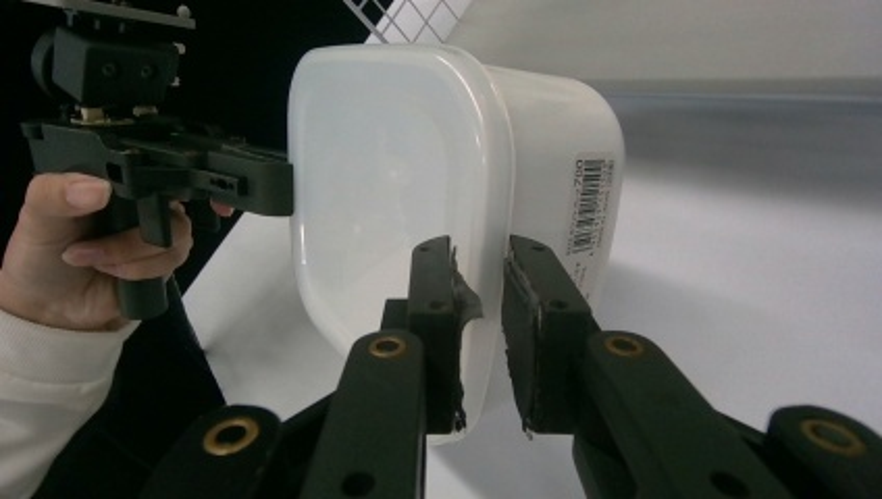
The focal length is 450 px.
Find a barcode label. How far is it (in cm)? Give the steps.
Pixel: (591, 179)
Edges: (586, 250), (595, 159)
Size in the image = √((595 - 586)² + (250 - 159)²) = 91 px
Actual size ≈ 2.9 cm
Distance from the camera = focal length · actual size / size in the image = 450 · 2.9 / 91 = 14.3 cm
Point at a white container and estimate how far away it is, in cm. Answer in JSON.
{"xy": [421, 127], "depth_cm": 12.0}
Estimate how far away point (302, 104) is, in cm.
19.0
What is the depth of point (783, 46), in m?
0.19
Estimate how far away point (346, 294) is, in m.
0.18
